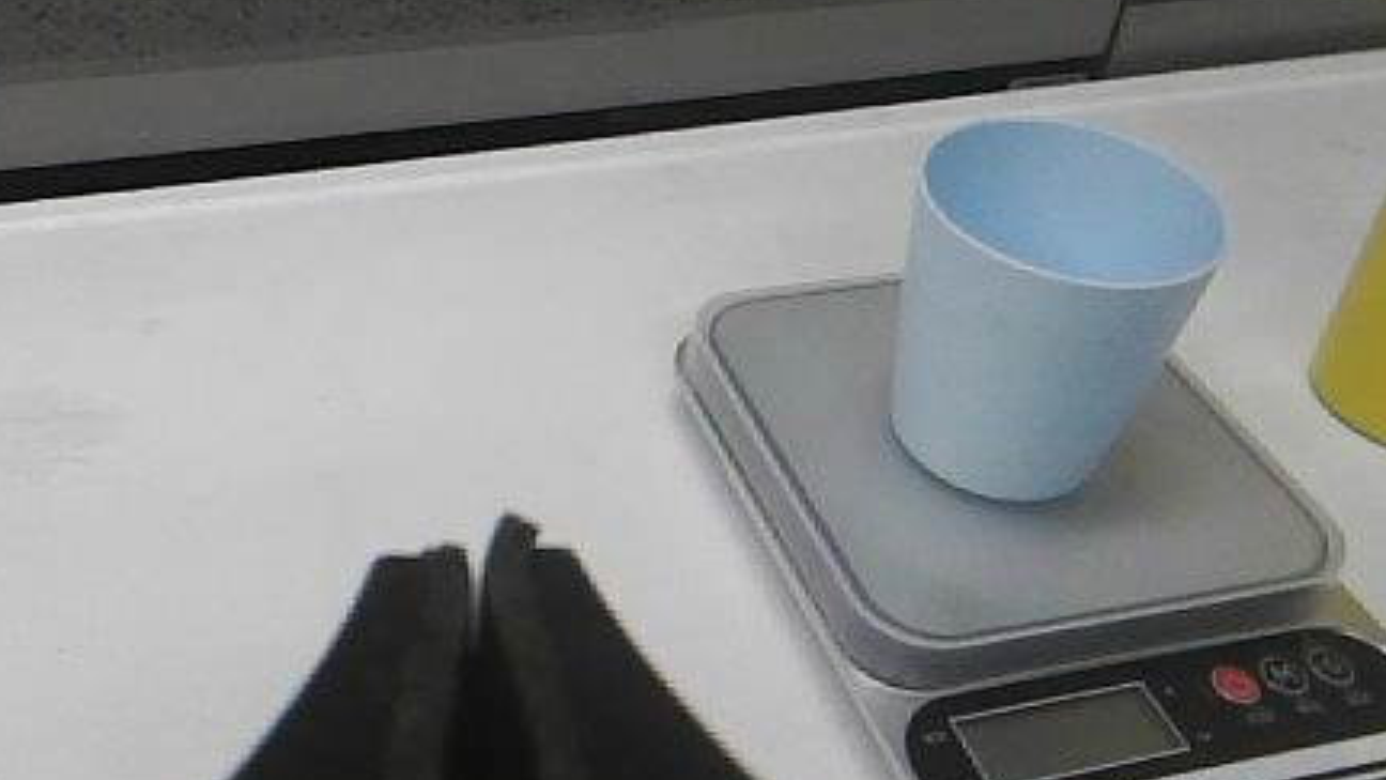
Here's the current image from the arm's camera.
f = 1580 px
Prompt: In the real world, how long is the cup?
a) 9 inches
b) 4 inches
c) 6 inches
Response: b

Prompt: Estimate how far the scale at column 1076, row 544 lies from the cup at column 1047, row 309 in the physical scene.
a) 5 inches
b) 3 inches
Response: b

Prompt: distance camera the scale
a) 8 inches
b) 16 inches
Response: b

